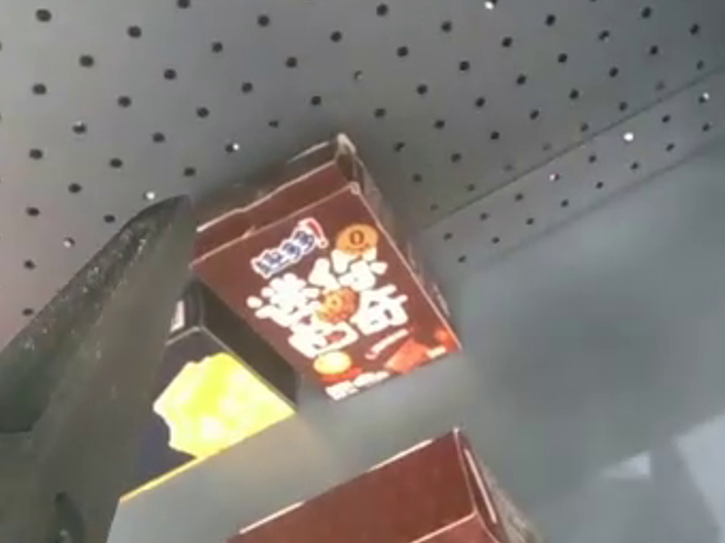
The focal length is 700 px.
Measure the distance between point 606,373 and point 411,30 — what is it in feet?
0.690

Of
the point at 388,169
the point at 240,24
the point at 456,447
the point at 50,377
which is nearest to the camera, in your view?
the point at 50,377

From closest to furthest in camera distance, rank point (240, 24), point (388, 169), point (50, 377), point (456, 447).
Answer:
point (50, 377), point (456, 447), point (240, 24), point (388, 169)

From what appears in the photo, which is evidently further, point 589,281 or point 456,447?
point 589,281

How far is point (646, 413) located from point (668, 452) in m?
0.023

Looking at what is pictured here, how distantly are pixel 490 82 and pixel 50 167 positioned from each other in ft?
0.739

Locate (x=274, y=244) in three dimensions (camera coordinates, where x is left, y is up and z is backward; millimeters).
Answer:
(42, 13, -347)

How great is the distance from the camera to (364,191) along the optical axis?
1.117 feet

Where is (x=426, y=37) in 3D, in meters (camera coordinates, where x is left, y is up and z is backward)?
(-0.032, 0.116, -0.345)

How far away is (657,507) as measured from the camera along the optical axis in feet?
1.076

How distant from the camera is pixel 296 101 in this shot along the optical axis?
0.354m

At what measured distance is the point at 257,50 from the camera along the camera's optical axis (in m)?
0.331

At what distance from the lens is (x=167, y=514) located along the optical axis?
44.7 centimetres

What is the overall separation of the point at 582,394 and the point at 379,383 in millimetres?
126

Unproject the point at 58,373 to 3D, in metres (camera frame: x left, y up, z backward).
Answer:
(0.036, -0.012, -0.087)

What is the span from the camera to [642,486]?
337mm

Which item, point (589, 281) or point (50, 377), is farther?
point (589, 281)

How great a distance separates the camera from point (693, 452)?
335mm

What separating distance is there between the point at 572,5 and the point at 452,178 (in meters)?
0.114

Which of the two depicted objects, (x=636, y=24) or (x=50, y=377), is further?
(x=636, y=24)

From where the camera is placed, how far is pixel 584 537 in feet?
1.097

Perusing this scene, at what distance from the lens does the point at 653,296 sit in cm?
39.6

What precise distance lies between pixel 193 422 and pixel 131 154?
171mm
